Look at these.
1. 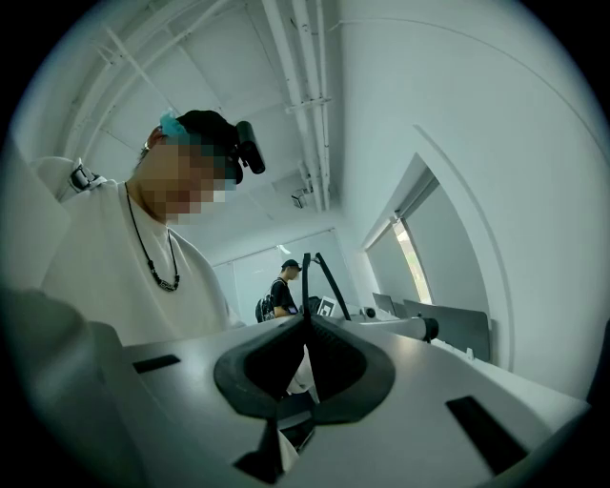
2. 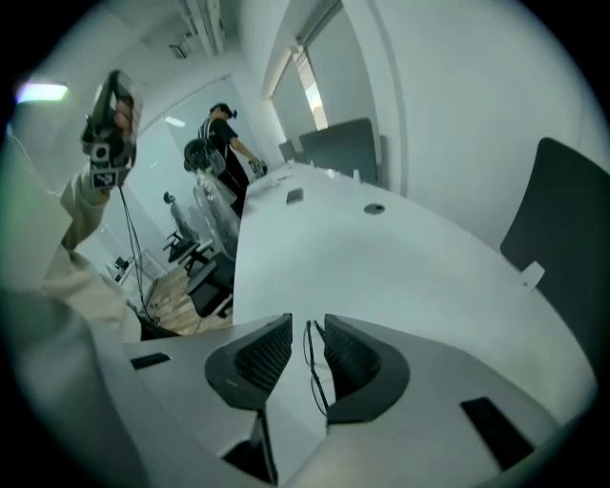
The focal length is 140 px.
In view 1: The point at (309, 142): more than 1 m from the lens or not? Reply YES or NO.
YES
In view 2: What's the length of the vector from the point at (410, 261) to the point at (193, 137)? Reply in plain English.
The 3D distance between the point at (410, 261) and the point at (193, 137) comes to 2.58 m.
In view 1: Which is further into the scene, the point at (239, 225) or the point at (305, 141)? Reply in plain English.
Of the point at (239, 225) and the point at (305, 141), the more distant from the viewpoint is the point at (239, 225).
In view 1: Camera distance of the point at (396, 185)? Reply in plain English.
The camera is separated from the point at (396, 185) by 0.81 m.
